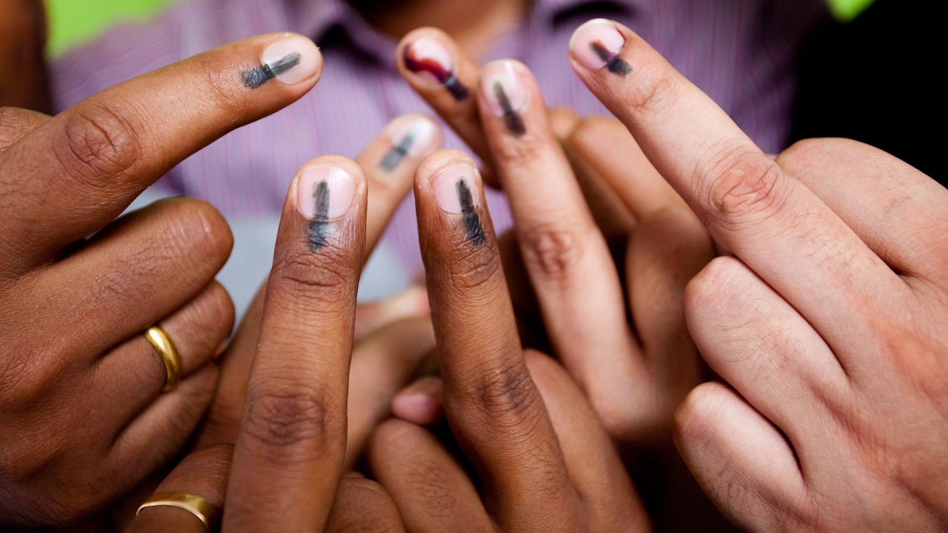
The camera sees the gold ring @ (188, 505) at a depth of 17.2cm.
